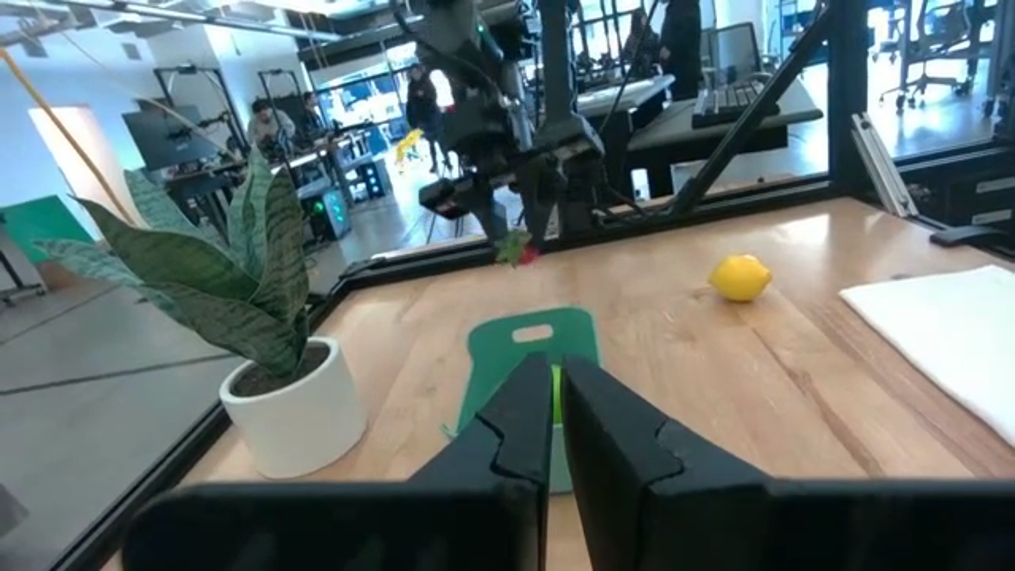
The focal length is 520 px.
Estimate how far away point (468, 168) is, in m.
0.489
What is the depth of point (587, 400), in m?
0.083
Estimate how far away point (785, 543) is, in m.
0.037
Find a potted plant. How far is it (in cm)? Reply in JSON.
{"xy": [227, 284], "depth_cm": 33.6}
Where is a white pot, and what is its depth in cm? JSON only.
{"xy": [302, 422], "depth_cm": 37.3}
